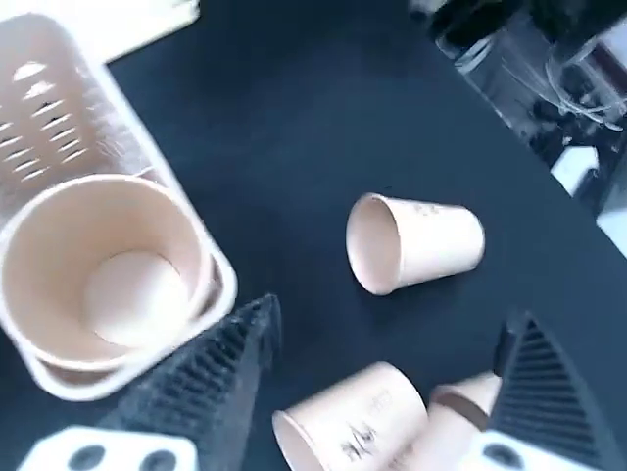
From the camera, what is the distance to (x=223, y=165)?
35.1 centimetres

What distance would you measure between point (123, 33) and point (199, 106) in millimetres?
78

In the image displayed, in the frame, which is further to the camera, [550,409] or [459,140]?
[459,140]

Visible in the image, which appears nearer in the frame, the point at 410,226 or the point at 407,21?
the point at 410,226

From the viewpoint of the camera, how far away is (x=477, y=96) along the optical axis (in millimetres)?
437

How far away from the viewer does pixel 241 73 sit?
1.208ft

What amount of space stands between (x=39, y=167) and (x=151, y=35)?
133mm

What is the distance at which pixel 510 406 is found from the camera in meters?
0.08

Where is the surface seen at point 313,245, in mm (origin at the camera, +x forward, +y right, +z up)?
(362, 4, -14)

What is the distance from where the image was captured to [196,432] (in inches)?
3.17

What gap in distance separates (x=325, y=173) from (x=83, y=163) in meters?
0.19

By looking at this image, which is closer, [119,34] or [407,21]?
[119,34]

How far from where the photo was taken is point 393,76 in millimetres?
412

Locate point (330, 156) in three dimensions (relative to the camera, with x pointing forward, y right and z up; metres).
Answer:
(0.380, 0.019, 0.062)

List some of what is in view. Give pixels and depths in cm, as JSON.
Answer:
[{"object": "loose cups", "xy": [417, 244], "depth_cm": 32.2}]

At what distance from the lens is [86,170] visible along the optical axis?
33.6 cm

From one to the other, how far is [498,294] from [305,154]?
217 millimetres

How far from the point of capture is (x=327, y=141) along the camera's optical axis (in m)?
0.38
